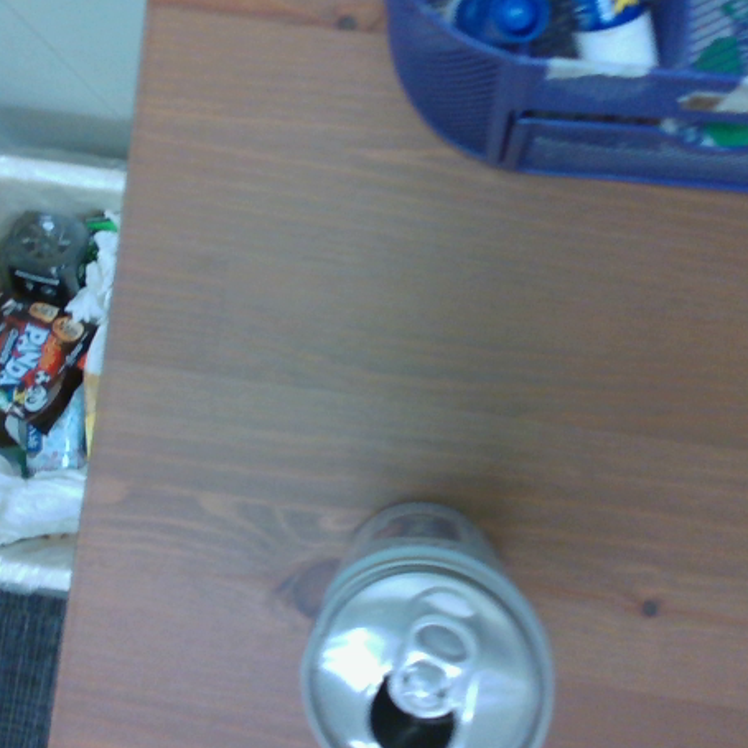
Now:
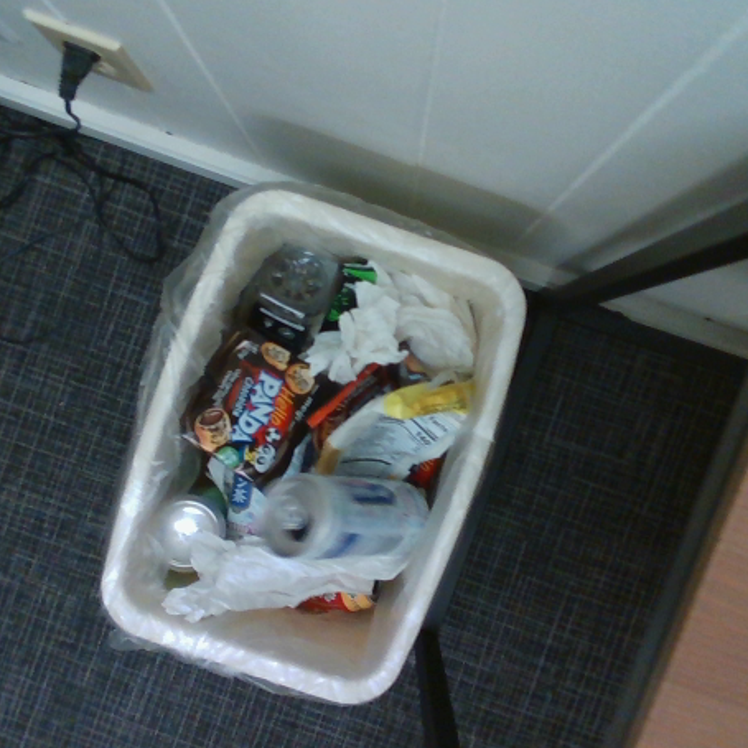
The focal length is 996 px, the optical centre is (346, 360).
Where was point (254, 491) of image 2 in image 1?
[43, 435]
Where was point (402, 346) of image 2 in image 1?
hidden
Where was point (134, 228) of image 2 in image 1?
out of view
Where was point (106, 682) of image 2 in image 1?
[13, 678]
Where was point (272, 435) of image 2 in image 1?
[41, 377]
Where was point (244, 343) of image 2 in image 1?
[9, 303]
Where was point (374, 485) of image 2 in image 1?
hidden
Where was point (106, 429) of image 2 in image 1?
out of view
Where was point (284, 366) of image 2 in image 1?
[51, 319]
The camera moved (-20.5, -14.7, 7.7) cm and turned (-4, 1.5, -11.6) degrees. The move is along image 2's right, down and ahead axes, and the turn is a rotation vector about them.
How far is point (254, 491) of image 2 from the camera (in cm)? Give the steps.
Match in image 1: (43, 435)
Lens distortion: small
Without the rotation = (43, 435) rotated by (4, -1.5, 11.6) degrees = (13, 301)
Shift in x = 13 - 254 = -241 px
Pixels from centre = 13 - 346 = -333 px
Depth = (focal length · move right - pixels from centre · move ahead) / shift = (996 · (-20.5) - (-333) · 7.7) / (-241) = (-20418 - (-2564.1)) / (-241) = -17853.9 / (-241) = 74.1 cm
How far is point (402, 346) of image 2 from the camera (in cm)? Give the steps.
Match in image 1: hidden, so can't triangulate
Depth ≈ 74.7 cm
